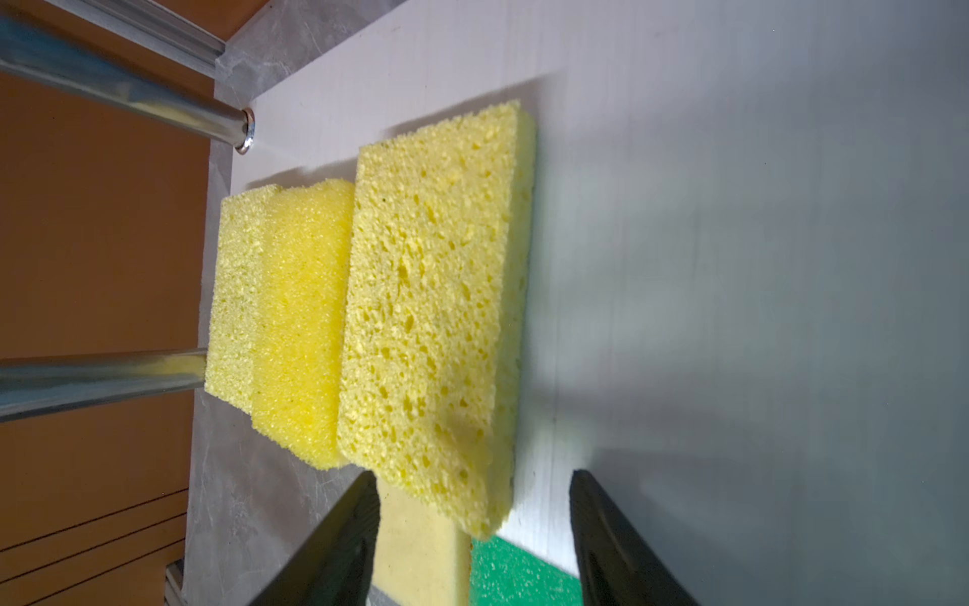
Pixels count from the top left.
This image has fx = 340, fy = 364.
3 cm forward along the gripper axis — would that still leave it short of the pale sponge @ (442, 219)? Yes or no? Yes.
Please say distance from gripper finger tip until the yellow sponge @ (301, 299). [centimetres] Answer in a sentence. The gap from the gripper tips to the yellow sponge @ (301, 299) is around 11.1 cm.
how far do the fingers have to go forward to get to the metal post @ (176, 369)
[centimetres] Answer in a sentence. Only counting the approach direction, the metal post @ (176, 369) is forward of the fingertip plane by 11.6 cm.
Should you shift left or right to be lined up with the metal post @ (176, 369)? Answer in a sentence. Compared with the jaws, the metal post @ (176, 369) is off to the left.
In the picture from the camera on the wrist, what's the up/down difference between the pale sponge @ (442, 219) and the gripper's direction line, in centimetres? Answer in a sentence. Looking through the wrist camera, the vertical separation between the gripper's forward line and the pale sponge @ (442, 219) is 5.7 cm up.
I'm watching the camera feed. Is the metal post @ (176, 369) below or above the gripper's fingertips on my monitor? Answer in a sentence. In the 2D image, the metal post @ (176, 369) is above the gripper's fingertips.
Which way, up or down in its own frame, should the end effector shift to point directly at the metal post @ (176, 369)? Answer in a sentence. To aim directly at the metal post @ (176, 369), the end effector must shift, in its own frame, down.
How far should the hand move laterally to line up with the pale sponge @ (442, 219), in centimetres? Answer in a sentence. Laterally, the pale sponge @ (442, 219) lies away from the gripper tips by 0.9 cm left.
